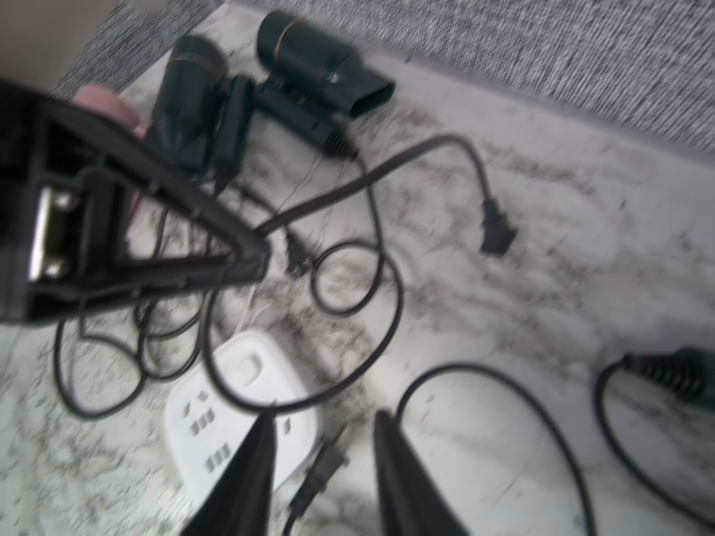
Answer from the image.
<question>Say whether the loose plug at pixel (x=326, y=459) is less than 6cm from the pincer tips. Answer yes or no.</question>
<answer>No</answer>
